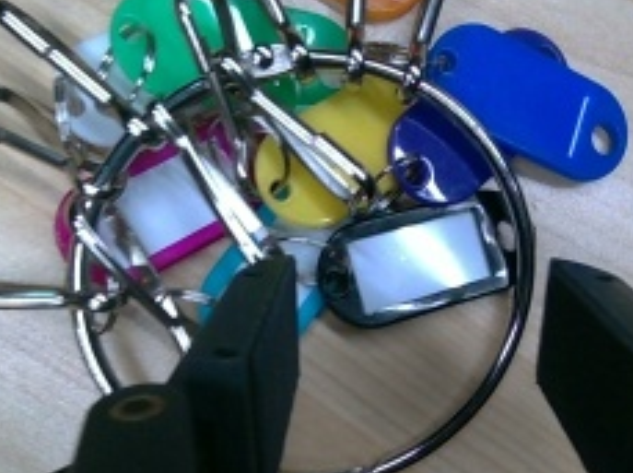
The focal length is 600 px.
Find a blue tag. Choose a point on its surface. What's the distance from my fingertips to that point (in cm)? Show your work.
Where the fingertips would meet: pixel (419, 319), depth ~ 11.2 cm
Blue tag: pixel (551, 112), depth ~ 12.5 cm
Ahead = object depth - fingertip depth = 12.5 - 11.2 = 1.3 cm
Right of the fingertips ~ 2.8 cm
Down from the fingertips ~ -4.2 cm
Total distance = sqrt(ahead**2 + right**2 + down**2) = sqrt(1.3**2 + 2.8**2 + (-4.2)**2) = 5.2 cm
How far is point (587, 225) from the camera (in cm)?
13.3
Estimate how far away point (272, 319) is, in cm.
8.0
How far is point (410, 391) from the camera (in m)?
0.127
